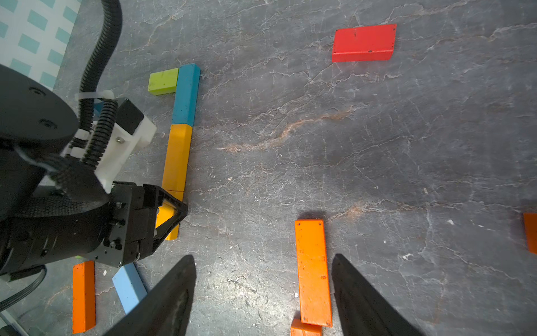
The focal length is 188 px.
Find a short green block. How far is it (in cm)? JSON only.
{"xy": [162, 82], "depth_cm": 30.2}
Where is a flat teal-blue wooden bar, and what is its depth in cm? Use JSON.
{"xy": [185, 94], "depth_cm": 28.1}
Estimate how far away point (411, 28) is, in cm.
20.5
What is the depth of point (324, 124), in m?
0.22
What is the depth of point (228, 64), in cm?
28.1
